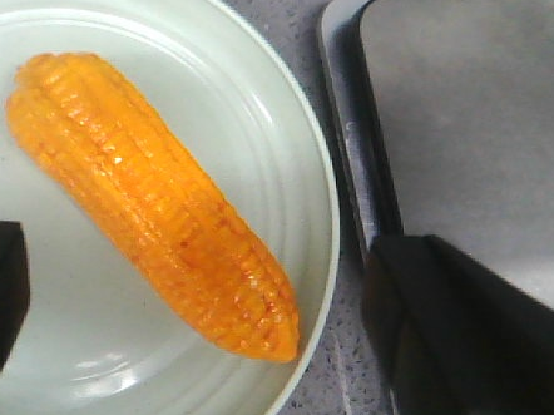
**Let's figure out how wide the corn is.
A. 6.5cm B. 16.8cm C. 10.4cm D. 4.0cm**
D

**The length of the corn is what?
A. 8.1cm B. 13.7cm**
B

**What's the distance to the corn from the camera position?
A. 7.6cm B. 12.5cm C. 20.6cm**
C

